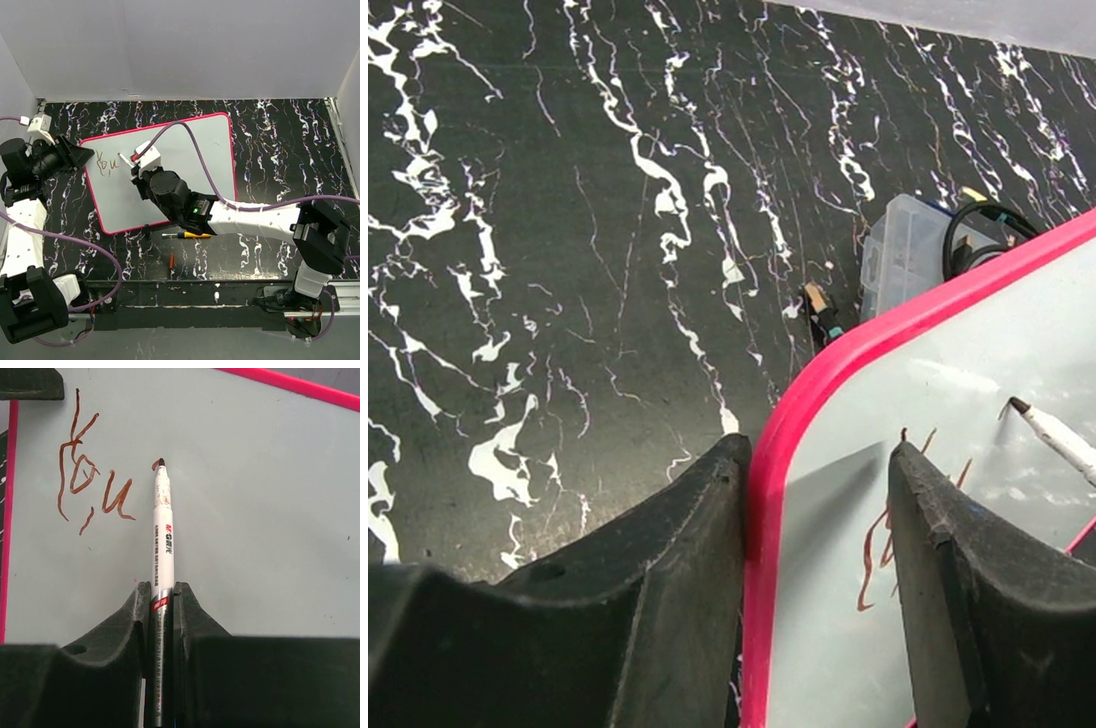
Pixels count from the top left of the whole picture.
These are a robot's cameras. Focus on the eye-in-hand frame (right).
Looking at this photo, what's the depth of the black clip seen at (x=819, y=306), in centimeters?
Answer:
About 45.2 cm
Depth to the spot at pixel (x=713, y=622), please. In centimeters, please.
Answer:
About 10.0 cm
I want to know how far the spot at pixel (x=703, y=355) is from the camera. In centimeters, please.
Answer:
About 41.1 cm
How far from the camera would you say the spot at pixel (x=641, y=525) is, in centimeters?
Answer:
About 9.4 cm
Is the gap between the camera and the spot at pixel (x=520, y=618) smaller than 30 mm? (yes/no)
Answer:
No
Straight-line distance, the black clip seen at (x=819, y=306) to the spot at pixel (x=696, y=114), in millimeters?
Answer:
About 168 mm
